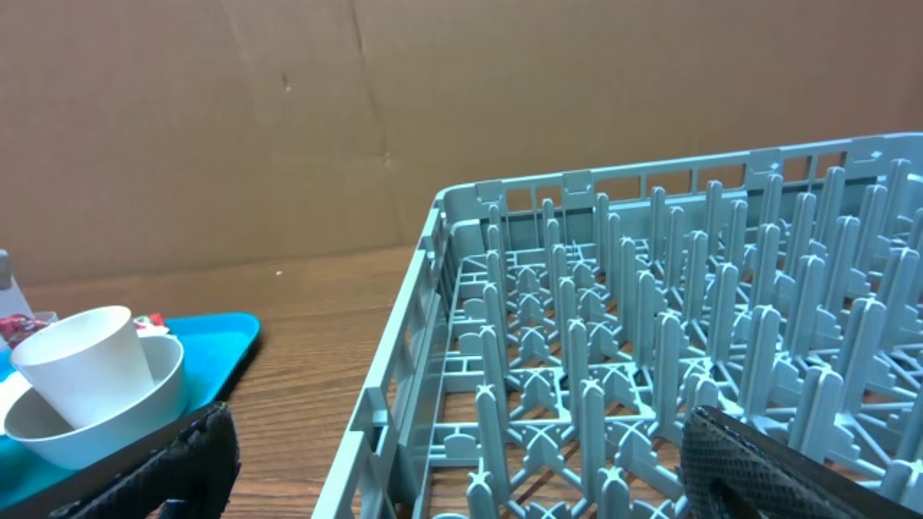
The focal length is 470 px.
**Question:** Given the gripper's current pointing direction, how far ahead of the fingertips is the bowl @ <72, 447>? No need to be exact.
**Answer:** 6 in

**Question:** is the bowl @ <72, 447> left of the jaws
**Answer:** yep

